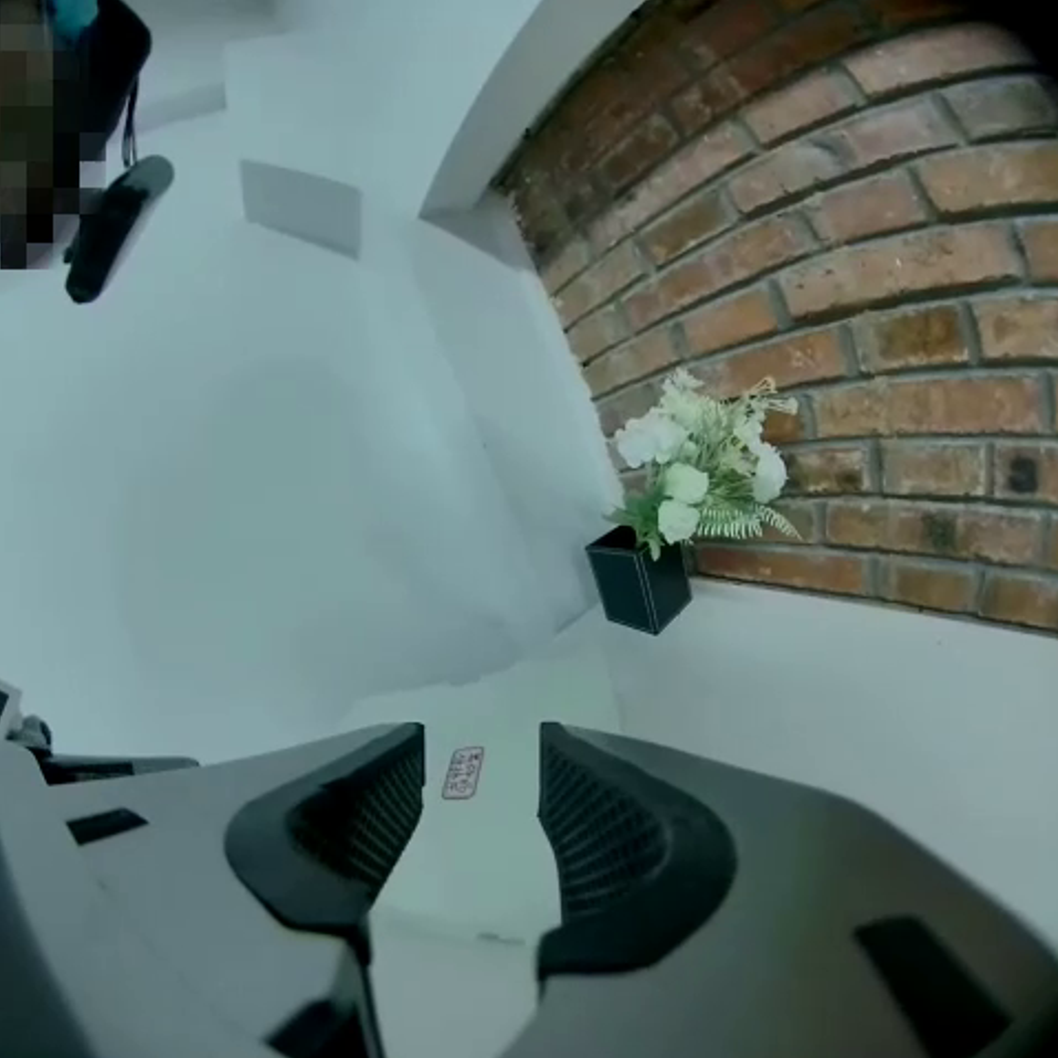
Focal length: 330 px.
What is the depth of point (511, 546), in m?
0.518
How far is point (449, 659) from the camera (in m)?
0.618
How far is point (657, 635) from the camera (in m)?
0.398
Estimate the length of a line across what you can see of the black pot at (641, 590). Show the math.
Real span ~ 12.1 cm
Edges: (598, 591), (685, 566)
Span in pixels = sqrt((685 - 598)**2 + (591 - 566)**2) = 91 px
